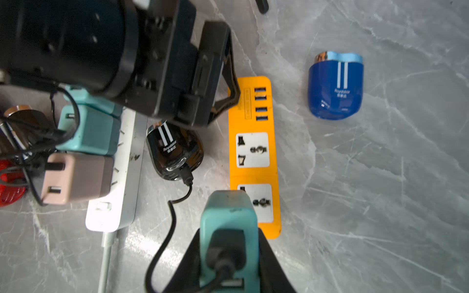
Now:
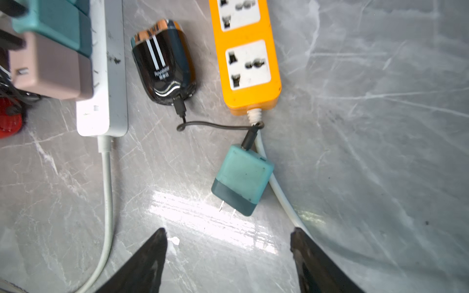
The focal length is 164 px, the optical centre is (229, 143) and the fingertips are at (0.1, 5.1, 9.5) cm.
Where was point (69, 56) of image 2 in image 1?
[98, 165]
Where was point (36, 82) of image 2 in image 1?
[66, 201]
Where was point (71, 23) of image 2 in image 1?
[105, 133]
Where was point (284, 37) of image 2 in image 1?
[286, 167]
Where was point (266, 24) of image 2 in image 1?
[274, 171]
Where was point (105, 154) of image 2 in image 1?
[107, 248]
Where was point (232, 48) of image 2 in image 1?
[243, 184]
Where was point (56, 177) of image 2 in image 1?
[46, 255]
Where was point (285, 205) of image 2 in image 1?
out of view
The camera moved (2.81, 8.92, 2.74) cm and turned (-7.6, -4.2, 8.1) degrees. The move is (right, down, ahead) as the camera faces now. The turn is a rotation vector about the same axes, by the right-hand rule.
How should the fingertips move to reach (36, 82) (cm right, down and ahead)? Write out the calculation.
Match in image 1: (66, 201)
Lens distortion: small
With the camera's turn undone = (66, 201) rotated by (7.6, 4.2, -8.1) degrees = (102, 194)
Disparity in y = 194 − 82 = 112 px
Pixels from centre = 194 − 143 = 51 px
Depth = (focal length × move down − pixels from centre × move ahead) ÷ disparity = (164 × 8.92 − 51 × 2.74) ÷ 112 = (1462.88 − 139.74) ÷ 112 = 1323.14 ÷ 112 = 11.8 cm
Right of the camera ≈ -13.9 cm
Down from the camera ≈ -4.1 cm
Offset = (right, down, depth) − fingertips = (-13.9, -4.1, 11.8) − (0.1, 5.1, 9.5) = (-14.0, -9.2, 2.3) cm
Between the fingers? no
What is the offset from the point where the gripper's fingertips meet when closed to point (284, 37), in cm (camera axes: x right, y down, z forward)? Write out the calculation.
Match in image 1: (286, 167)
Lens distortion: small, but non-square pixels can throw off triangulation
Estimated depth ≈ 16.4 cm
Right of the camera ≈ 5.6 cm
Down from the camera ≈ -9.8 cm
Offset = (right, down, depth) − fingertips = (5.6, -9.8, 16.4) − (0.1, 5.1, 9.5) = (5.5, -14.9, 6.9) cm
Between the fingers? no
